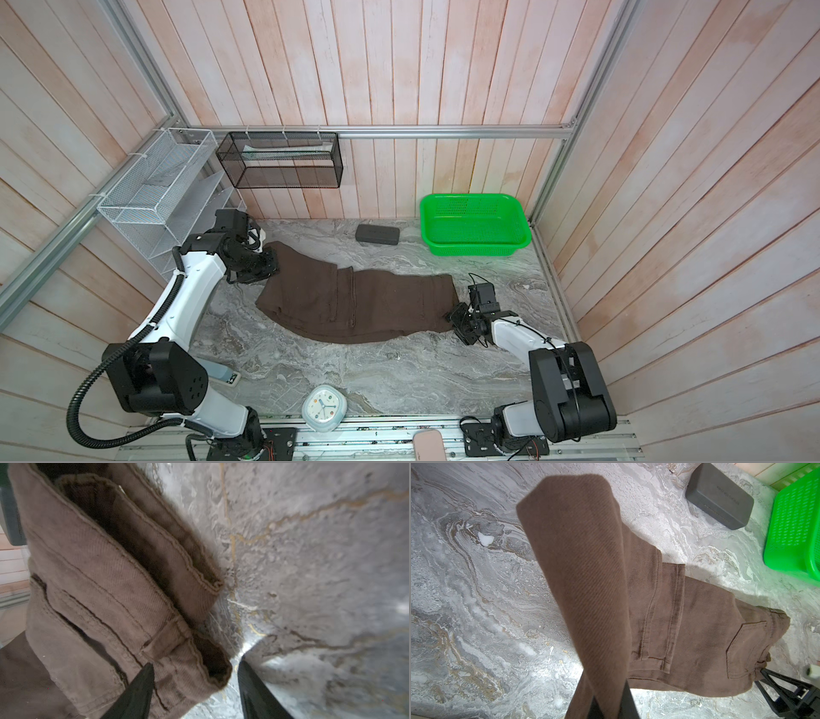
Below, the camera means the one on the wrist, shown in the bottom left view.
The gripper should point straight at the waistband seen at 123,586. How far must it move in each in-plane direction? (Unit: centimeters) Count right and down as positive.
(-4.3, -4.8)
